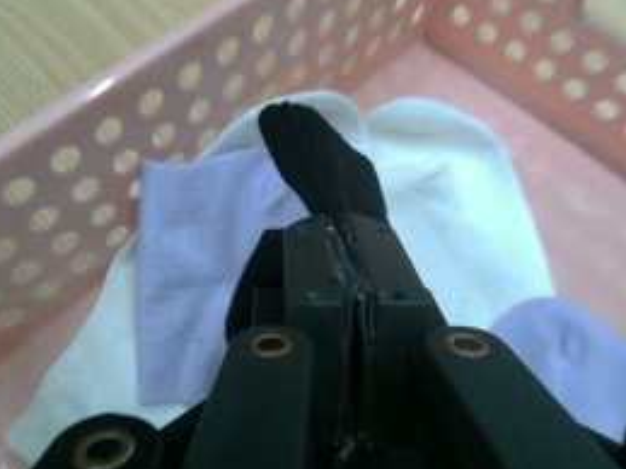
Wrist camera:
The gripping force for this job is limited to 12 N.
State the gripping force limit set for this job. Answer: 12 N
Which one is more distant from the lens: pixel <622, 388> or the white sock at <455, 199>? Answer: The white sock at <455, 199>.
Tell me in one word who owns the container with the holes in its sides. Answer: Unknown
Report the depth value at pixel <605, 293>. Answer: 20.5 cm.
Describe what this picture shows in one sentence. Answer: A black gripper holds a black sock-like piece of fabric above white and lavender socks in a pink perforated basket.
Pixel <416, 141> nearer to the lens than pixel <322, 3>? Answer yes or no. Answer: No.
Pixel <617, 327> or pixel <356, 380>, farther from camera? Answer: Pixel <617, 327>.
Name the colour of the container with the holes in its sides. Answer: Pink
